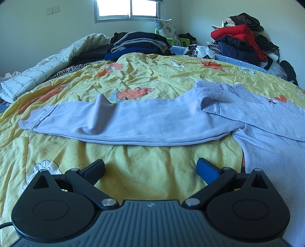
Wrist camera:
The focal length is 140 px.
Between the yellow bedspread at (144, 171) and the rolled quilt at (57, 64), the one that lies farther from the camera is the rolled quilt.
The estimated depth of point (210, 148) from the camera is 160 millimetres.
The depth of point (249, 101) is 257 millimetres.
From the viewpoint of this photo, point (267, 115) is 204 millimetres away.
When point (68, 50) and point (195, 134) are compared by distance to the camera, the closer is point (195, 134).
